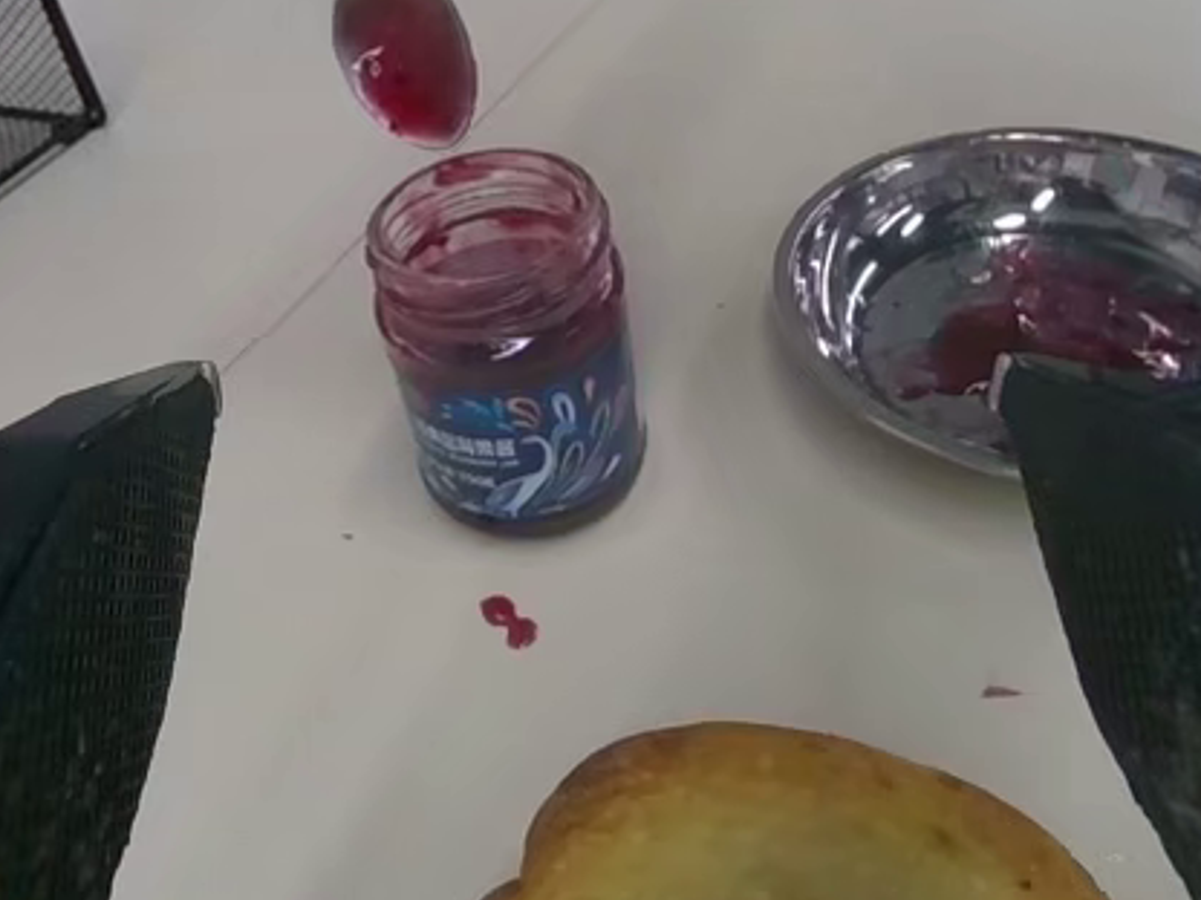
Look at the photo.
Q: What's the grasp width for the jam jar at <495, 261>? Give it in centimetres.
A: 5.1 cm
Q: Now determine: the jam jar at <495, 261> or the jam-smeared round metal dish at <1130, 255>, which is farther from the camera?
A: The jam-smeared round metal dish
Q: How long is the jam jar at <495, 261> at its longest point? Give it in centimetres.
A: 8.8 cm
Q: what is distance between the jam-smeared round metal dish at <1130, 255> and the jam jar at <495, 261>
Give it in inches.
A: 7.0 in
